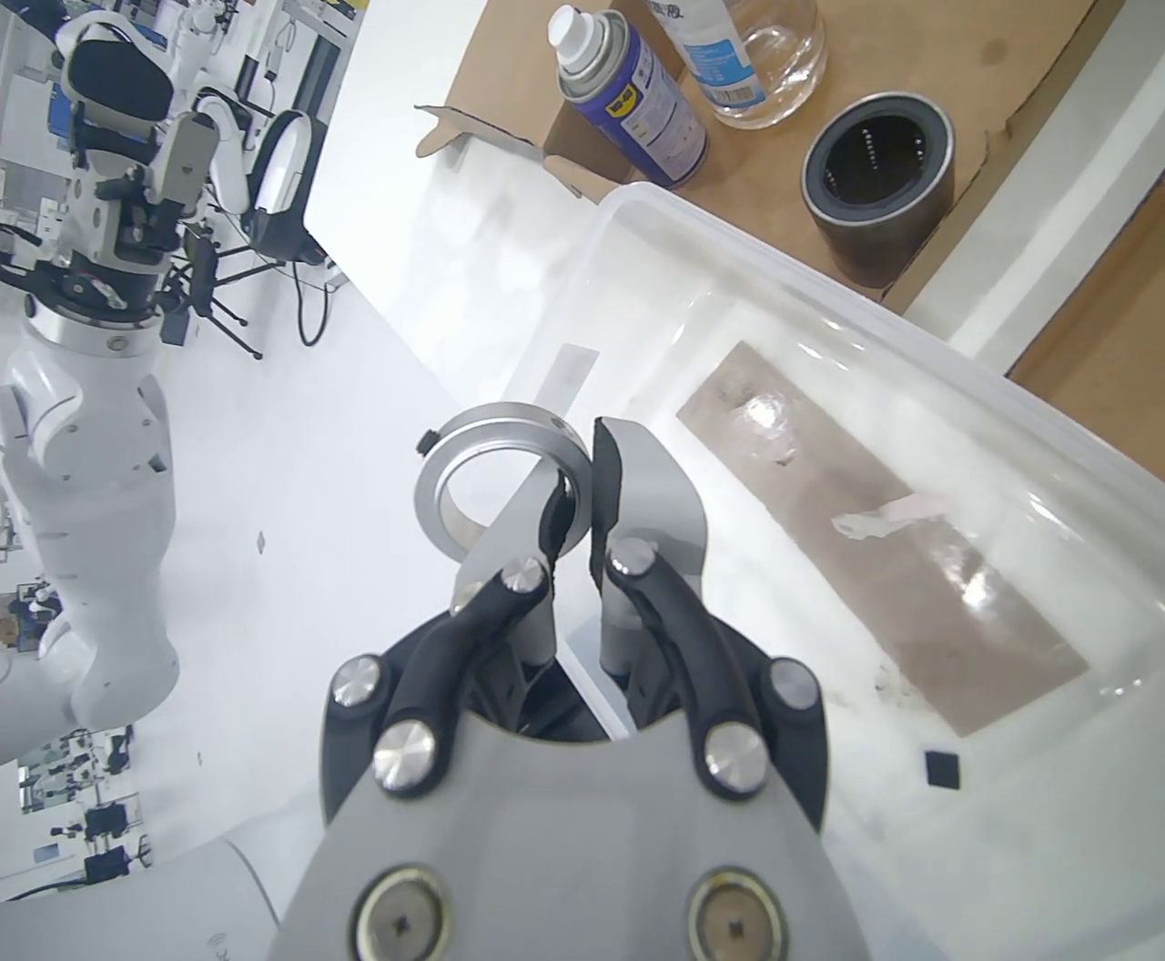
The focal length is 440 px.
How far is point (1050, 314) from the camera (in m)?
0.168
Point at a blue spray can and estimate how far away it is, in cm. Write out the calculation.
Position in the image: (612, 78)
Edge pixels: (591, 121), (660, 61)
Apparent size = √((660 - 591)² + (121 - 61)²) = 91 px
Actual size ≈ 4.3 cm
Depth = focal length · actual size / apparent size = 440 · 4.3 / 91 = 20.8 cm
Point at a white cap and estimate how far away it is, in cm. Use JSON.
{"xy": [576, 35], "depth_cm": 18.4}
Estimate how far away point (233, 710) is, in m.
2.706
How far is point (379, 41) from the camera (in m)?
0.532
